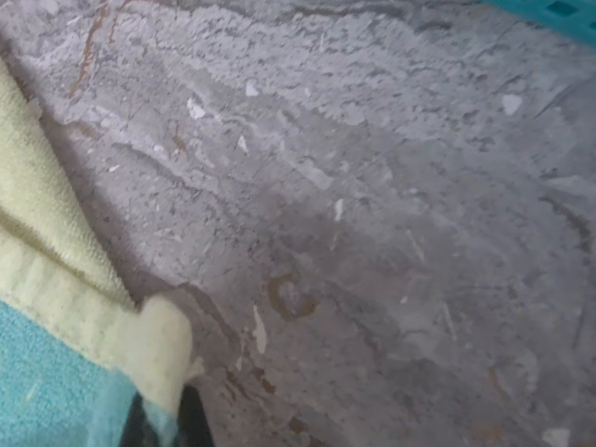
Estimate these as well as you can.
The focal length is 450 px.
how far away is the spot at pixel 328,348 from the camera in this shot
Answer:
~14.7 cm.
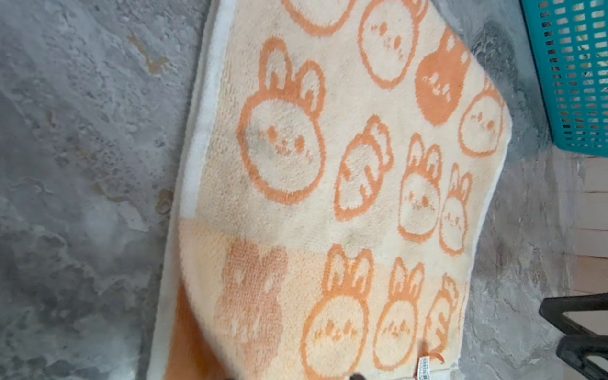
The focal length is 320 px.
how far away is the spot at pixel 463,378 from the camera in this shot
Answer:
~28.5 cm.
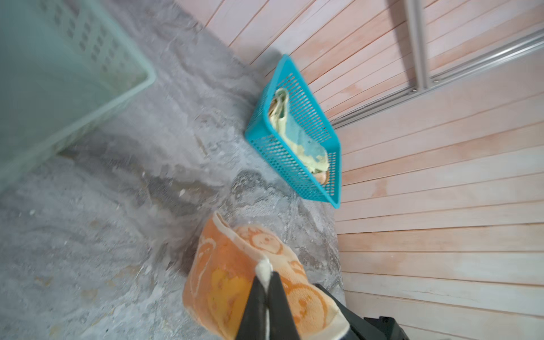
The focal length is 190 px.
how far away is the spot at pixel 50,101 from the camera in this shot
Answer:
~22.5 cm.
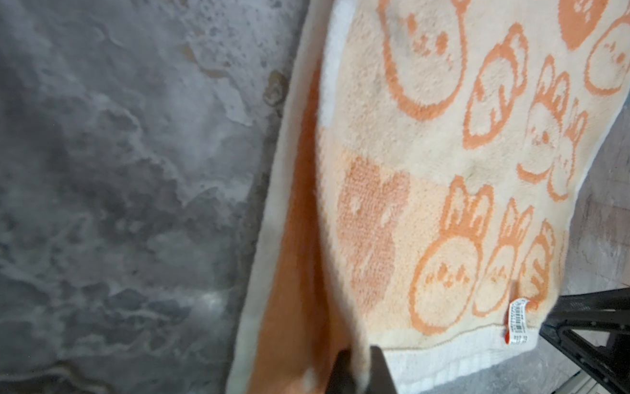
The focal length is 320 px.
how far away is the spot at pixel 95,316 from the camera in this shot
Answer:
~7.8 cm.
